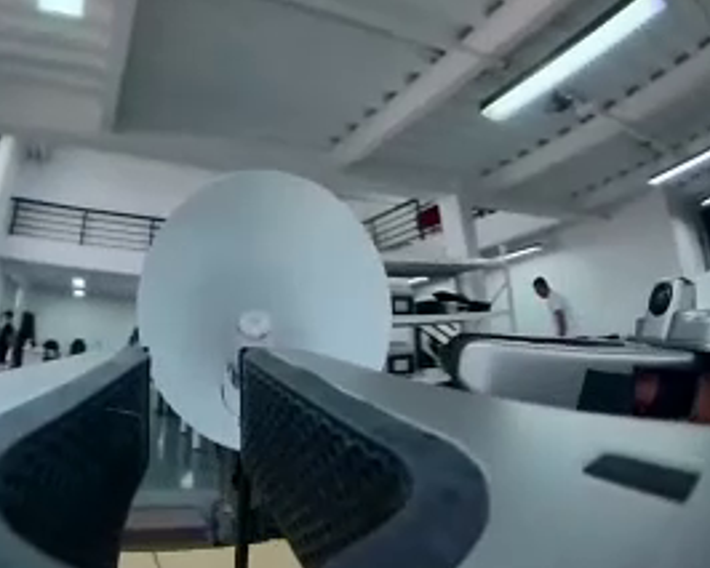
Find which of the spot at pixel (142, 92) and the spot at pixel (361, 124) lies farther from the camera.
spot at pixel (361, 124)
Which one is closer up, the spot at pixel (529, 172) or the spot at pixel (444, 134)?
spot at pixel (444, 134)
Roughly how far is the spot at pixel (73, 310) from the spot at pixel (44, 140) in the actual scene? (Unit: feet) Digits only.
14.0
